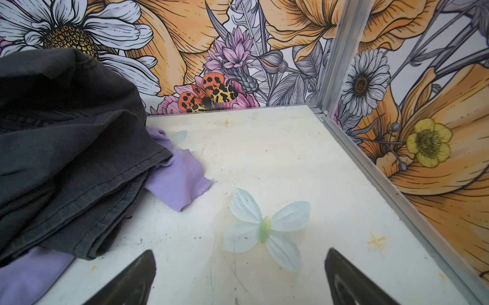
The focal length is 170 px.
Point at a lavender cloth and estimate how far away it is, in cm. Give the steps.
Pixel: (177, 182)
Edge pixels: (150, 190), (183, 149)
Size in the image = √((183 - 150)² + (190 - 149)²) = 53 px
Physical size ≈ 7.0 cm
Distance = focal length × physical size / size in the image = 170 × 7.0 / 53 = 22.5 cm
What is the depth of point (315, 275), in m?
0.170
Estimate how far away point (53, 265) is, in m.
0.169
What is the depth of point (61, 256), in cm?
17.4
